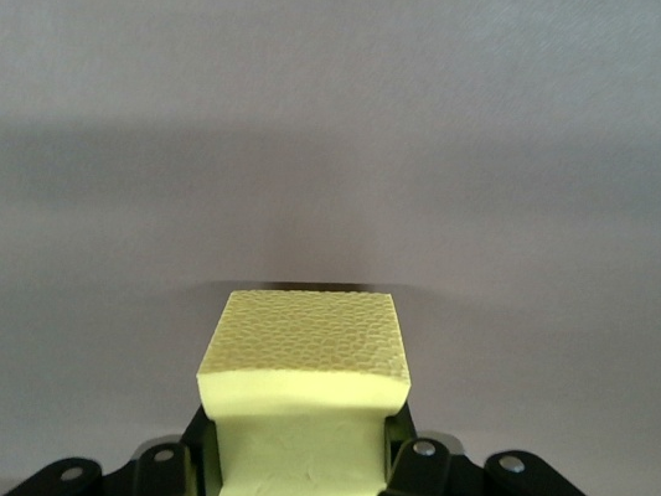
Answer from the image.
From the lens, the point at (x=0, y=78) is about 0.18 meters away.
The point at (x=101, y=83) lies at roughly 0.18 meters from the camera.
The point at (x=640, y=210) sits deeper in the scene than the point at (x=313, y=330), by 0.04 meters.
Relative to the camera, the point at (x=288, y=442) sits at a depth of 0.13 meters.
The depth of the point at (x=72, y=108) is 0.18 meters.
